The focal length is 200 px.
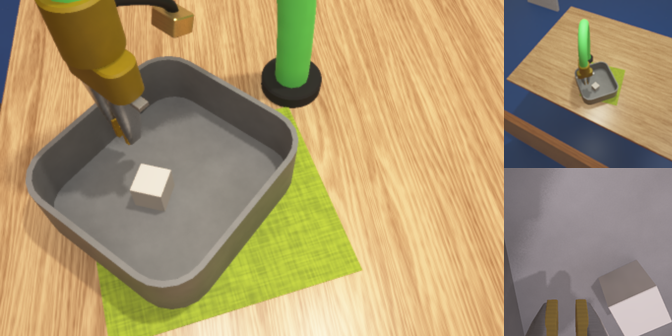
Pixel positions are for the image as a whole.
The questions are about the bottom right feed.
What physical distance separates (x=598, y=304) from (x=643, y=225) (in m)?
0.09

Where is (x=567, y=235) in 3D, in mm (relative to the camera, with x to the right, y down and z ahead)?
(-18, -14, 170)

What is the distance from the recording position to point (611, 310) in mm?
161

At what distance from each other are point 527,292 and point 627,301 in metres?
0.09

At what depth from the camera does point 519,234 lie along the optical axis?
16.2 centimetres

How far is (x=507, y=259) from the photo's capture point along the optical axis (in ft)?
0.55

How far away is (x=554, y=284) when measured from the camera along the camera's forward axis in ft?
0.62

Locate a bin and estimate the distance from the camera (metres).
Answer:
(579, 208), 0.160 metres

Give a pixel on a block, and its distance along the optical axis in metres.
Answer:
[633, 300], 0.159 metres

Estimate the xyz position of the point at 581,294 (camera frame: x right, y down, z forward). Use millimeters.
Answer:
(-7, 40, 200)

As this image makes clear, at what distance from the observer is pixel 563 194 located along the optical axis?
152mm

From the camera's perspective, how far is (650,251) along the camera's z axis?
0.19 m

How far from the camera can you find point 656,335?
0.24 metres

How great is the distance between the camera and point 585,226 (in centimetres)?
16.8
